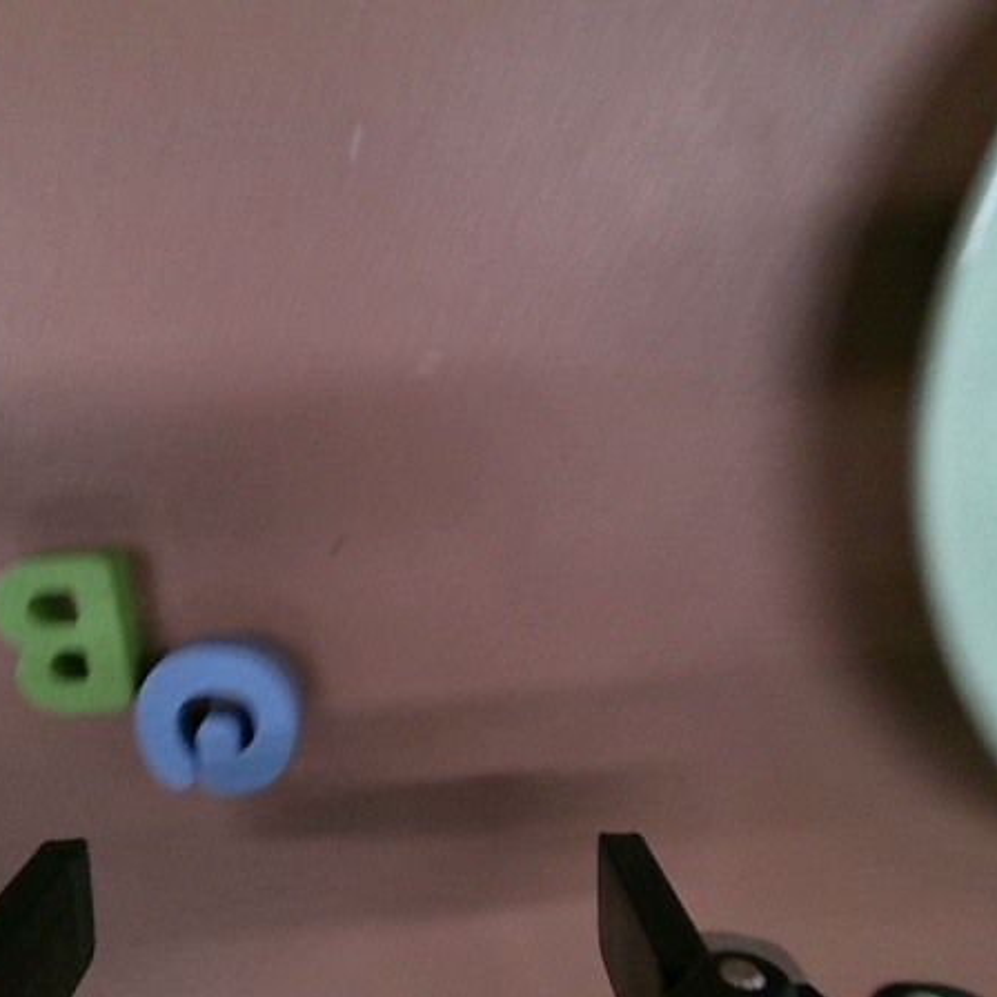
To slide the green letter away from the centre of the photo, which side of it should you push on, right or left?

right

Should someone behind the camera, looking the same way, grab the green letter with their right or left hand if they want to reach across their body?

right

